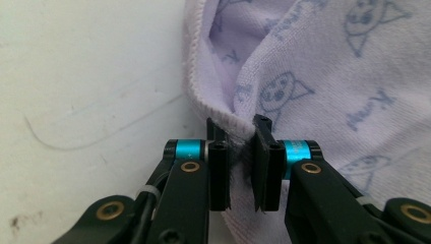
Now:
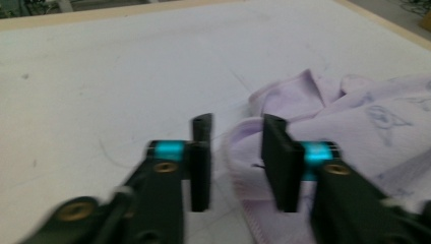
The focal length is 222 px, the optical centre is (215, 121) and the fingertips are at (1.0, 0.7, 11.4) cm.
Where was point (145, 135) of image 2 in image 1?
[89, 103]
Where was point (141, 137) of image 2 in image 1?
[84, 106]
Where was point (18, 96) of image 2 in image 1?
out of view
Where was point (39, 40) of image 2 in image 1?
out of view
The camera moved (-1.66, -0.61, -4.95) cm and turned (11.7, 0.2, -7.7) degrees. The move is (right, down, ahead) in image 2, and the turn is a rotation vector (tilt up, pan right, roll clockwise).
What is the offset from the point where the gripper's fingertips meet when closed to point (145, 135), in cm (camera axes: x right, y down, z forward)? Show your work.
Match in image 1: (89, 103)
Lens distortion: small
Without the rotation = (89, 103) rotated by (-11.7, -0.2, 7.7) degrees = (89, 132)
Disparity in x = 89 − 145 = -56 px
Pixels from centre = 89 − 215 = -126 px
Depth = (focal length × move right − pixels from centre × move ahead) ÷ disparity = (222 × (-1.66) − (-126) × (-4.95)) ÷ (-56) = (-368.52 − 623.7) ÷ (-56) = -992.22 ÷ (-56) = 17.7 cm
Right of the camera = (x − centre x) × depth ÷ focal length = (145 − 215) × 17.7 ÷ 222 = -5.6 cm
Down from the camera = (y − centre y) × depth ÷ focal length = (135 − 121) × 17.7 ÷ 222 = 1.1 cm
From the fingertips = (right, down, depth) − fingertips = (-5.6, 1.1, 17.7) − (1.0, 0.7, 11.4) = (-6.6, 0.4, 6.3) cm
Would the fingertips close on that exact spot? no
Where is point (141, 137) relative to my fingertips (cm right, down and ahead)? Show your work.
Match in image 1: (84, 106)
Lens distortion: small
Without the rotation = (84, 106) rotated by (-11.7, -0.2, 7.7) degrees = (83, 134)
Disparity in x = 83 − 141 = -58 px
Pixels from centre = 83 − 215 = -132 px
Depth = (focal length × move right − pixels from centre × move ahead) ÷ disparity = (222 × (-1.66) − (-132) × (-4.95)) ÷ (-58) = (-368.52 − 653.4) ÷ (-58) = -1021.92 ÷ (-58) = 17.6 cm
Right of the camera = (x − centre x) × depth ÷ focal length = (141 − 215) × 17.6 ÷ 222 = -5.9 cm
Down from the camera = (y − centre y) × depth ÷ focal length = (137 − 121) × 17.6 ÷ 222 = 1.3 cm
From the fingertips = (right, down, depth) − fingertips = (-5.9, 1.3, 17.6) − (1.0, 0.7, 11.4) = (-6.9, 0.6, 6.2) cm
Would the fingertips close on that exact spot? no
